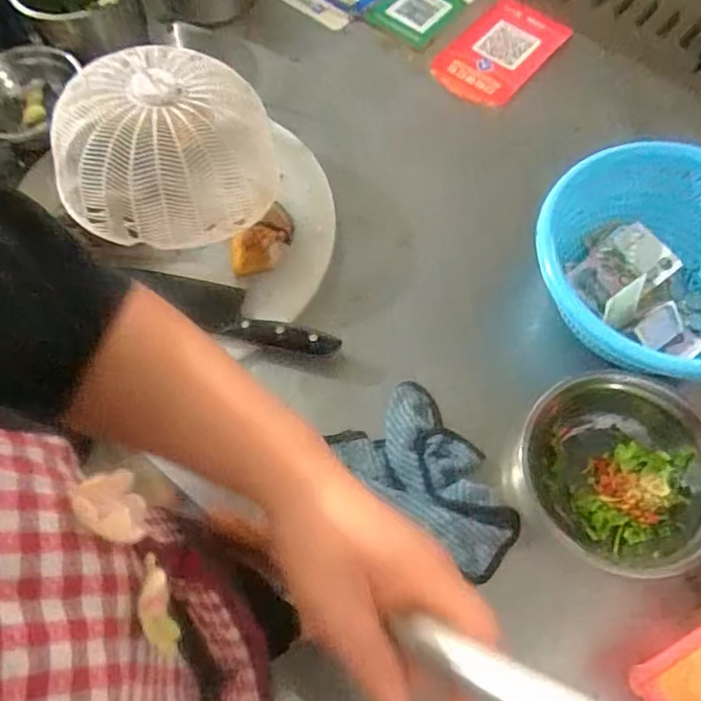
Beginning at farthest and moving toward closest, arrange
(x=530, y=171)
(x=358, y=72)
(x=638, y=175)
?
(x=358, y=72)
(x=530, y=171)
(x=638, y=175)

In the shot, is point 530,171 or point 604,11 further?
point 604,11

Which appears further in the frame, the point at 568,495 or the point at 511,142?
the point at 511,142

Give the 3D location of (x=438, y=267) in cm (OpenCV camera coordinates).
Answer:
(10.7, -10.1, 75.0)

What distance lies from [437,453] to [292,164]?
0.391 metres

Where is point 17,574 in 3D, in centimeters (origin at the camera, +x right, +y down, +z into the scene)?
(-10.9, 7.3, 19.9)

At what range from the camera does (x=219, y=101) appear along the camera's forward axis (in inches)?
25.41

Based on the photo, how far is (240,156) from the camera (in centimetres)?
67.1

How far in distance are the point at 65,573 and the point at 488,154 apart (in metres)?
0.718

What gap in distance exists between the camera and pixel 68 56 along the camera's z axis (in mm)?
808

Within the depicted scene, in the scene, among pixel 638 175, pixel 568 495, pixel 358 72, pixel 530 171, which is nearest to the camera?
pixel 568 495

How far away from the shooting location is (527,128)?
2.586 feet

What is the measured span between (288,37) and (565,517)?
76.2 cm

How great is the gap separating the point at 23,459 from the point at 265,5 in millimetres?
895

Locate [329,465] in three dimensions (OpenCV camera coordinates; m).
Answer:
(-0.010, 0.058, 0.308)

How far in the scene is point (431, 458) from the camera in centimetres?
59.1

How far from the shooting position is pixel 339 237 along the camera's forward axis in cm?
75.4

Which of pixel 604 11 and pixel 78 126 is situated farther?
pixel 604 11

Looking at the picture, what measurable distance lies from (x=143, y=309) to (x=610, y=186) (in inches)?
21.24

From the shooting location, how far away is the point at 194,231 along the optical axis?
2.172 ft

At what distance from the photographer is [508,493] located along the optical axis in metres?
0.595

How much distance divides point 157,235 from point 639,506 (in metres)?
0.559

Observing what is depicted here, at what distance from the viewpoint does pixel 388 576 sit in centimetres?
27.8
